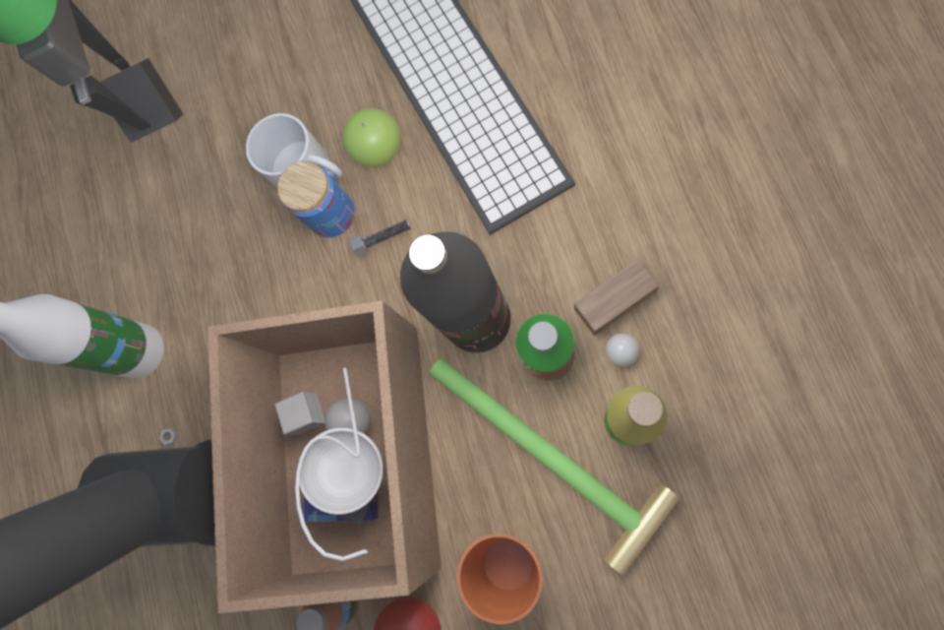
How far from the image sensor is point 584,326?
895 millimetres

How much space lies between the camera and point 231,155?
40.10 inches

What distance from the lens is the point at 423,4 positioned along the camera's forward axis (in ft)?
3.290

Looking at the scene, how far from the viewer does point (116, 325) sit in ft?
2.895

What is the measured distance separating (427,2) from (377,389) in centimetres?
54.6

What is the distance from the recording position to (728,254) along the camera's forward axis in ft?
2.907

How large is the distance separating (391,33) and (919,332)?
783mm

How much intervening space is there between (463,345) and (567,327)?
0.429 ft

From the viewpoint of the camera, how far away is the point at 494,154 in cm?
94.1

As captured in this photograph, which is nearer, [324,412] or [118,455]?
[118,455]

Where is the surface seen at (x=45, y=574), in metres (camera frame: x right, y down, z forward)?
(-0.331, 0.201, 0.551)

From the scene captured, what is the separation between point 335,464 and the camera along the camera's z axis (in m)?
0.828

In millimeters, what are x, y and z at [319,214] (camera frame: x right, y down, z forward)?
(-190, -125, 881)

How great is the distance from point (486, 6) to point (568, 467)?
64.5 cm

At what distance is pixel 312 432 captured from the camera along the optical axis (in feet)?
3.012

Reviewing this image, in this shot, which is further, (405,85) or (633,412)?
(405,85)

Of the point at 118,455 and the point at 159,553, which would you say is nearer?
the point at 118,455
